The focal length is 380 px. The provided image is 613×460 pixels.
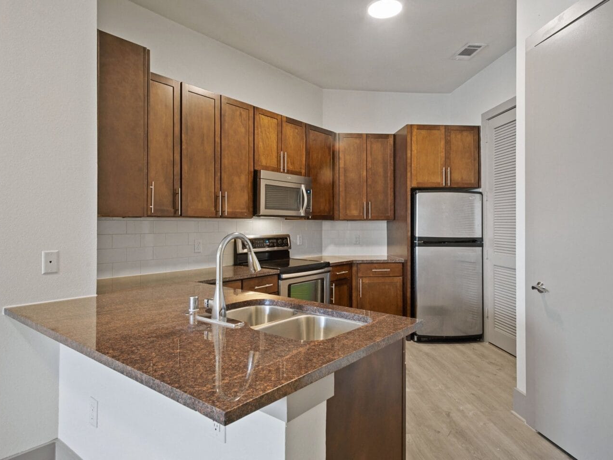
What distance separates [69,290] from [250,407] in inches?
59.2

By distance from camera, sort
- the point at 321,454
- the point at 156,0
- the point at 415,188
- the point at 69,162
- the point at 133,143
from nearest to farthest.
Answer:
the point at 321,454
the point at 69,162
the point at 133,143
the point at 156,0
the point at 415,188

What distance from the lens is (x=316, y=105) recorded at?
14.9ft

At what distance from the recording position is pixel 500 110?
3.68 metres

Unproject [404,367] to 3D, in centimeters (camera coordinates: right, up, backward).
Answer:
(39, -55, -151)

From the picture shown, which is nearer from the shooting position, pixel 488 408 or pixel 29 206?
pixel 29 206

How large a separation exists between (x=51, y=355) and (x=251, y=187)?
192cm

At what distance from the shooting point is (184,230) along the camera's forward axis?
3210mm

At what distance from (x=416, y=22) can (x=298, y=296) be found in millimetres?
2501

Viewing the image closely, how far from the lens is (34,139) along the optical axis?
1721mm

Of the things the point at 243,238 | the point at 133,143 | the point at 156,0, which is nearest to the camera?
the point at 243,238

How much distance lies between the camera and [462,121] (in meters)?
4.41

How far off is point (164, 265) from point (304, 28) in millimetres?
2271

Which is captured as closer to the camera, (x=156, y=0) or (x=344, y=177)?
(x=156, y=0)

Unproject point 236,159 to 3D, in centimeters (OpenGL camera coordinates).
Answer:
(-58, 59, -318)

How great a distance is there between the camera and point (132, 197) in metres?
2.26

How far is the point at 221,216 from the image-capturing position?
3060mm

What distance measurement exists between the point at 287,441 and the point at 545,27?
2.53 m

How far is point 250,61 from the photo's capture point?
12.3ft

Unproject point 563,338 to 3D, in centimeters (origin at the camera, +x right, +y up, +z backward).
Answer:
(139, -59, -202)

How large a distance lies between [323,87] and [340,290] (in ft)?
8.01

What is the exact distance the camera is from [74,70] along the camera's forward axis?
1845mm

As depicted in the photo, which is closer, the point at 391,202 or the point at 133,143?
the point at 133,143
